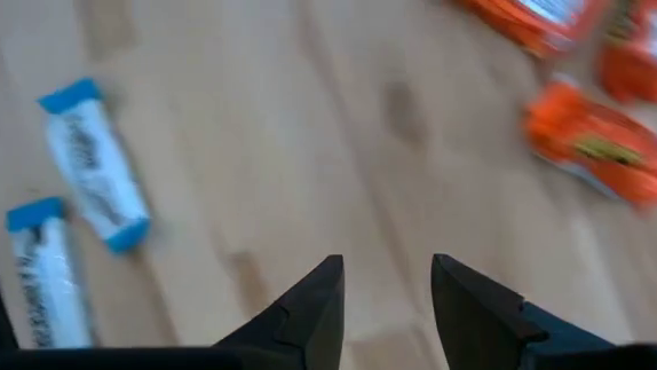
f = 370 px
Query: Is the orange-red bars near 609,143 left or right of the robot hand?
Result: right
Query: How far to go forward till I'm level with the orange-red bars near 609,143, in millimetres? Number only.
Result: 61
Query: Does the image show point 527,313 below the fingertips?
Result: yes
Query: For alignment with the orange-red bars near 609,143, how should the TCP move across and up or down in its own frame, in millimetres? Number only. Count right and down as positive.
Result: (96, -25)
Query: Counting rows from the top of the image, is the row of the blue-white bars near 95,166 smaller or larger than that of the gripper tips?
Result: smaller
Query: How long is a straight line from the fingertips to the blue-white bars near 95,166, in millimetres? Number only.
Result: 174
